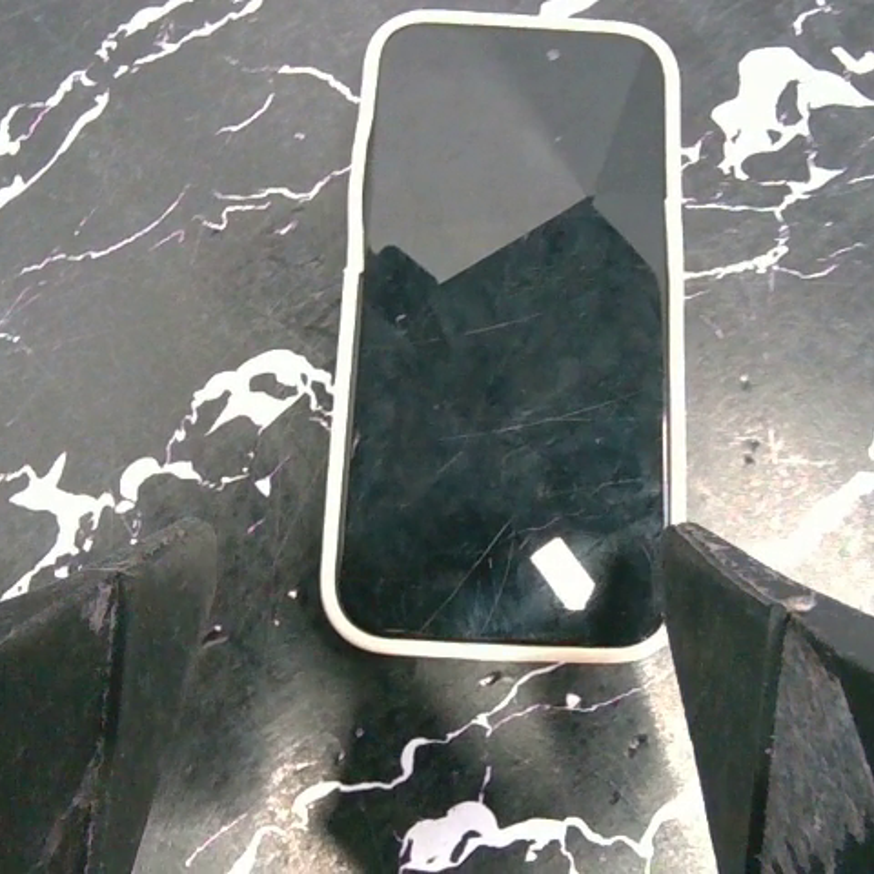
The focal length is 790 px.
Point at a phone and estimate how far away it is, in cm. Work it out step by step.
Location: (508, 456)
Opposite edges: (341, 326), (682, 351)
Apparent span = √((682 − 341)² + (351 − 326)²) = 342 px
Real span ≈ 8.1 cm
Depth = focal length × real span / apparent span = 790 × 8.1 / 342 = 18.7 cm
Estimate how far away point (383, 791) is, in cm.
16.6
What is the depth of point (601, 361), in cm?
18.6
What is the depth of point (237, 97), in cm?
19.7
